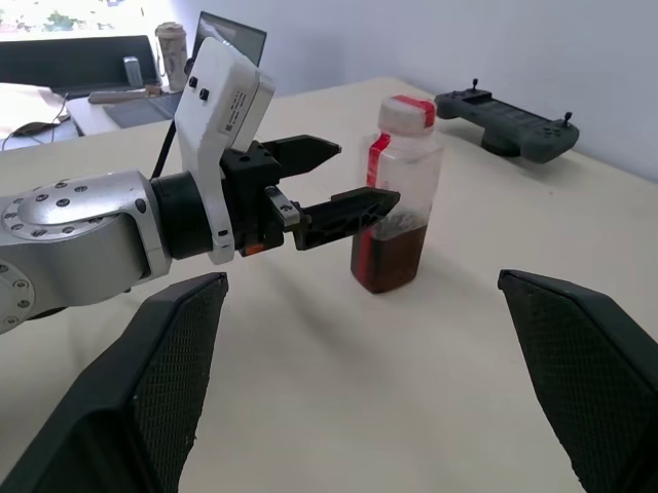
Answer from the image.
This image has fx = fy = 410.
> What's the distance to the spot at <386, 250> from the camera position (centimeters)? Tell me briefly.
Estimated at 31.2 centimeters.
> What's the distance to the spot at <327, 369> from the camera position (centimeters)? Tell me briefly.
Estimated at 28.2 centimeters.
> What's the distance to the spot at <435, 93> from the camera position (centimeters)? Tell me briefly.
Estimated at 75.6 centimeters.
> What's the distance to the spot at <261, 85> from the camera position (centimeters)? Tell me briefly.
Estimated at 19.7 centimeters.
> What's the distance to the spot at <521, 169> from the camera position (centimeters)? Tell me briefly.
Estimated at 52.9 centimeters.
